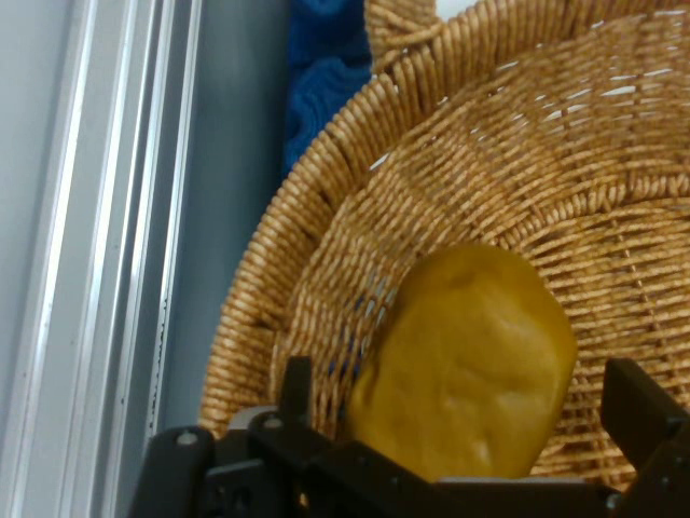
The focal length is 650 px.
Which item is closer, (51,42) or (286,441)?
(286,441)

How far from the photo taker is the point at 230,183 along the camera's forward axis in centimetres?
53.4

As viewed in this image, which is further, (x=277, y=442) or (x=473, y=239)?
(x=473, y=239)

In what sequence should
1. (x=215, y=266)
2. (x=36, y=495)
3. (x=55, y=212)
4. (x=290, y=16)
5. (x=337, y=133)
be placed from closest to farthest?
(x=337, y=133)
(x=36, y=495)
(x=55, y=212)
(x=215, y=266)
(x=290, y=16)

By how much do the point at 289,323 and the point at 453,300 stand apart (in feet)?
0.16

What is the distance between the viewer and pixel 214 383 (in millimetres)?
174

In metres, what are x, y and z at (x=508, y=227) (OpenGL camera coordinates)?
(0.056, 0.011, -0.224)

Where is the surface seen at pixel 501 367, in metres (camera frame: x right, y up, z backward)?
(0.042, -0.029, -0.176)

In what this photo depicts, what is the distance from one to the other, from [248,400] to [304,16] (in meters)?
0.44

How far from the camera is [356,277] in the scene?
0.21 m

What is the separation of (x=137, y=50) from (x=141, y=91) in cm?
2.8

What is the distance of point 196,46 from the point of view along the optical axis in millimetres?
435

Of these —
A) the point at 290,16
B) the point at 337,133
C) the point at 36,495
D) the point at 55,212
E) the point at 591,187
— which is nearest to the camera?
the point at 337,133

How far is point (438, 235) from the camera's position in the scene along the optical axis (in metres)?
0.22

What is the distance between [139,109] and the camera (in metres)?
0.38

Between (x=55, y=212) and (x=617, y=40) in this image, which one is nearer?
(x=617, y=40)

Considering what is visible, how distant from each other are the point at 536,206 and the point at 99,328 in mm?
243

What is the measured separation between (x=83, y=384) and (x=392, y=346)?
0.23m

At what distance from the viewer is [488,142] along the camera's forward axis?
0.21 metres

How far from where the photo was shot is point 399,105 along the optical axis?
0.18 meters

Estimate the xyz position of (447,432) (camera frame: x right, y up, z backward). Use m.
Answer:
(0.028, -0.047, -0.177)

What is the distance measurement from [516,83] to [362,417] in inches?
4.32

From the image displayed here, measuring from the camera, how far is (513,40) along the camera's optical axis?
0.603 ft
